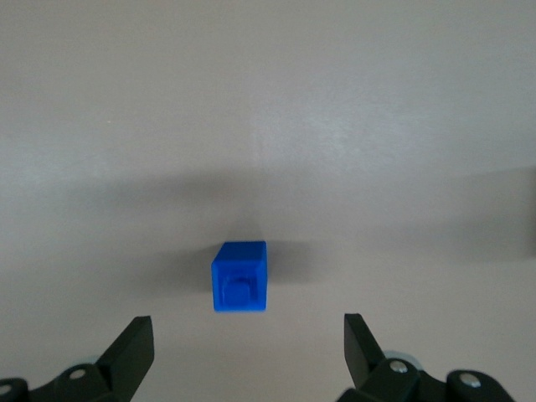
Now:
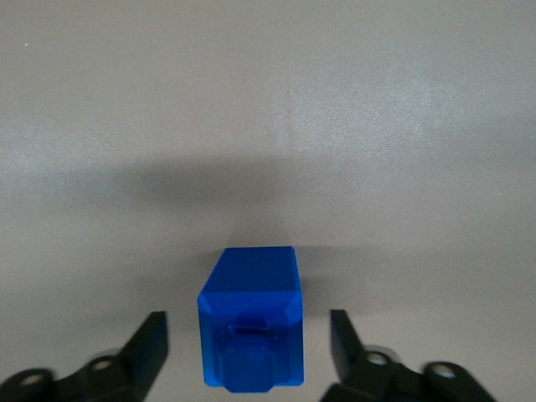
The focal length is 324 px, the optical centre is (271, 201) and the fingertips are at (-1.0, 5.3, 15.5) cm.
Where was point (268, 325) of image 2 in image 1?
[247, 276]
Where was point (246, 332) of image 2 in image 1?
[236, 280]
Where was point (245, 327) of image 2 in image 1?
[236, 277]
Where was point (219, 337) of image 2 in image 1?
[222, 282]
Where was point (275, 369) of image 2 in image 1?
[250, 297]
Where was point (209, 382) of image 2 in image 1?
[217, 307]
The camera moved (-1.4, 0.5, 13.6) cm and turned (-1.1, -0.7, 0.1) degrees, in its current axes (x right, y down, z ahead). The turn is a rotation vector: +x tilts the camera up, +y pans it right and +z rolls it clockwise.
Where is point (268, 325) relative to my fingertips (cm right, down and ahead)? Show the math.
Same point in image 1: (247, 276)
Lens distortion: small
Corrected for the turn = (247, 276) rotated by (1.1, 0.7, -0.1) degrees = (251, 269)
Disparity in y = 269 - 325 = -56 px
Pixels from centre = 269 - 201 = 68 px
Depth = (focal length · move down - pixels from centre · move ahead) / disparity = (324 · 0.5 - 68 · 13.6) / (-56) = (162 - 924.8) / (-56) = -762.8 / (-56) = 13.6 cm
Right of the camera = (x - centre x) · depth / focal length = (268 - 271) · 13.6 / 324 = -0.1 cm
Down from the camera = (y - centre y) · depth / focal length = (325 - 201) · 13.6 / 324 = 5.2 cm
From the fingertips = (right, down, depth) - fingertips = (-0.1, 5.2, 13.6) - (-1.0, 5.3, 15.5) = (0.9, -0.1, -1.9) cm
Would the fingertips close on that exact spot? yes
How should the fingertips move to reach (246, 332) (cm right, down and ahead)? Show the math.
Same point in image 1: (236, 280)
Lens distortion: small
Corrected for the turn = (236, 280) rotated by (1.1, 0.7, -0.1) degrees = (240, 273)
Disparity in y = 273 - 332 = -59 px
Pixels from centre = 273 - 201 = 72 px
Depth = (focal length · move down - pixels from centre · move ahead) / disparity = (324 · 0.5 - 72 · 13.6) / (-59) = (162 - 979.2) / (-59) = -817.2 / (-59) = 13.9 cm
Right of the camera = (x - centre x) · depth / focal length = (246 - 271) · 13.9 / 324 = -1.1 cm
Down from the camera = (y - centre y) · depth / focal length = (332 - 201) · 13.9 / 324 = 5.6 cm
From the fingertips = (right, down, depth) - fingertips = (-1.1, 5.6, 13.9) - (-1.0, 5.3, 15.5) = (-0.1, 0.3, -1.6) cm
Would the fingertips close on that exact spot? yes
